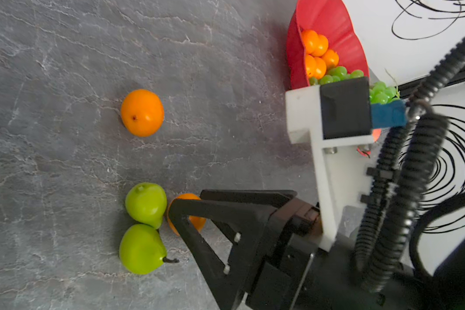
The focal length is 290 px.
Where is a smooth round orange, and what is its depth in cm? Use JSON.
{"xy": [142, 109], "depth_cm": 21.6}
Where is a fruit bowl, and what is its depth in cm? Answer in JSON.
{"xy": [320, 14], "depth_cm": 47.1}
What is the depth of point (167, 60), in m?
0.277
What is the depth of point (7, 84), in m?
0.185
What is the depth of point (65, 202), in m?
0.197
